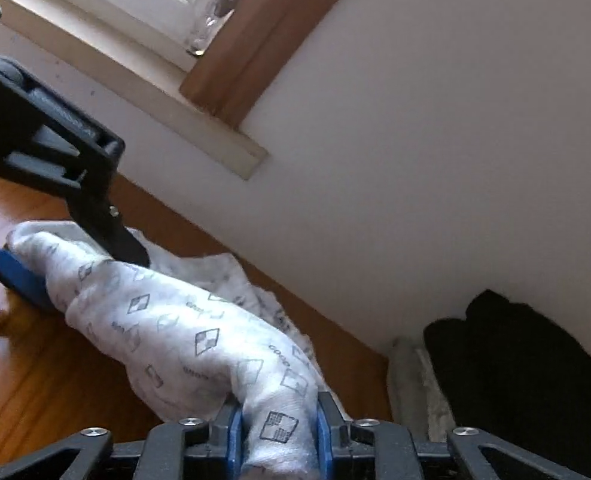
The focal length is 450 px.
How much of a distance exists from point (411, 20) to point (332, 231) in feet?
0.75

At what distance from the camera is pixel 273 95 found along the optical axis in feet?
1.35

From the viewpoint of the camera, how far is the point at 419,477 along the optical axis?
0.225 ft

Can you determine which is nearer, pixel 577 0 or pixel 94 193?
pixel 94 193

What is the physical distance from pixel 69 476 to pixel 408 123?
1.355 feet

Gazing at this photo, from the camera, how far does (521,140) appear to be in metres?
0.41

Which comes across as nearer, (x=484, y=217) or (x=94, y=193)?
(x=94, y=193)

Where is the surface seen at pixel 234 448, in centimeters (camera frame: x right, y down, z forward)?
(-1.4, 4.7, 9.3)

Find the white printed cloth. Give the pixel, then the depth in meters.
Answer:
(180, 327), 0.163 meters

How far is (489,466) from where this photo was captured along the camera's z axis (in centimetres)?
7.0

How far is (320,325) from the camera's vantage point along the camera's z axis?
482mm

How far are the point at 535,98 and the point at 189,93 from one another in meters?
0.34

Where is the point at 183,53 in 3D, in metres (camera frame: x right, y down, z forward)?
(-0.119, -0.208, 0.449)

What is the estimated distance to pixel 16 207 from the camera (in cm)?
30.5

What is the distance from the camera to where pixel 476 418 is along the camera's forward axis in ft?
1.22

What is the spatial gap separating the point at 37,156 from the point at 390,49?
0.33 m

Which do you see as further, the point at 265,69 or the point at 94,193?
the point at 265,69

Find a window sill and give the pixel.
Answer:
(127, 76)

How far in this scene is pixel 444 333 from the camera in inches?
18.83
